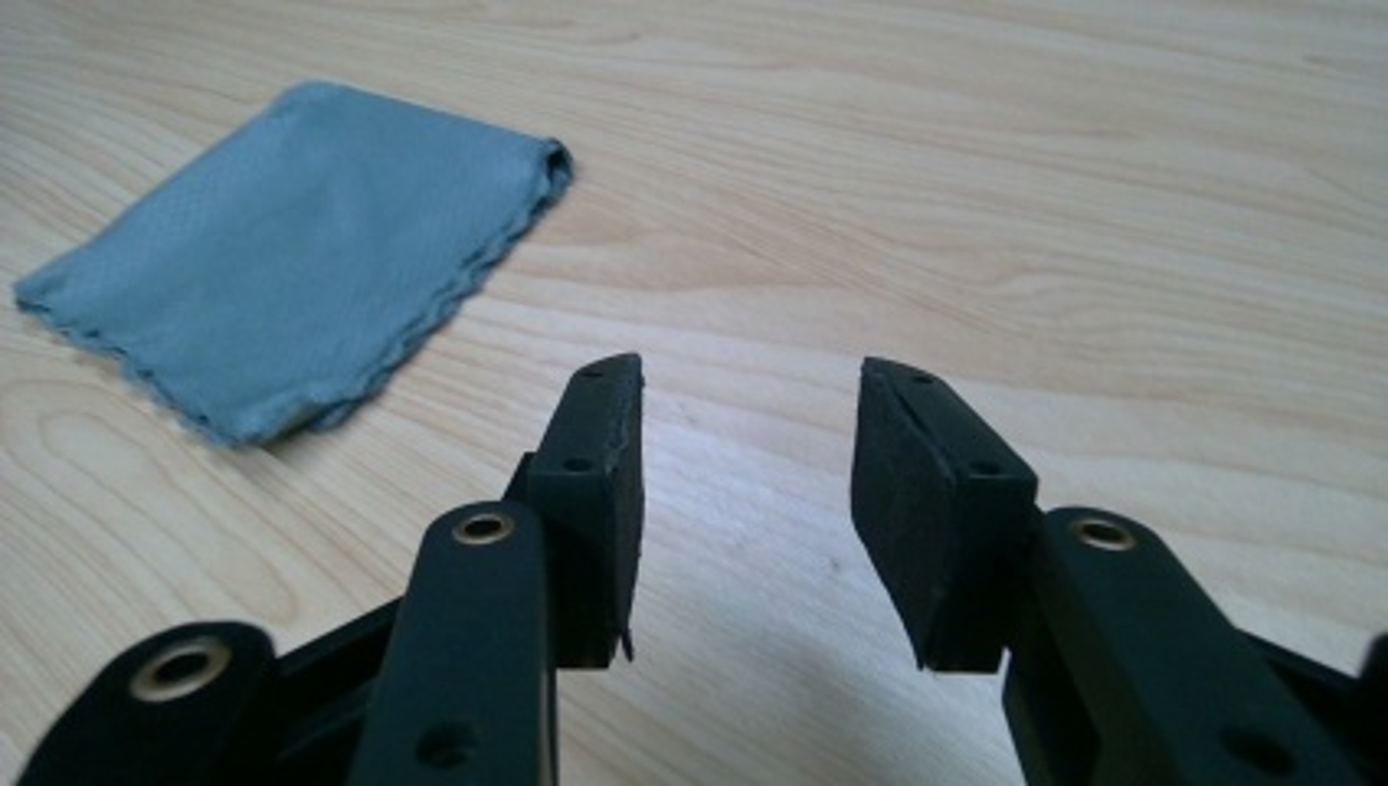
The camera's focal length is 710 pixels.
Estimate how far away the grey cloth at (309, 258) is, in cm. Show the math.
Physical size ~ 12.5 cm
Endpoints: (138, 381), (493, 128)
Apparent size = sqrt((493 - 138)**2 + (381 - 128)**2) = 436 px
Distance = focal length * physical size / apparent size = 710 * 12.5 / 436 = 20.4 cm
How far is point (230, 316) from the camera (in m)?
0.199
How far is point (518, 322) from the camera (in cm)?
18.8
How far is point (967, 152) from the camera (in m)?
0.214
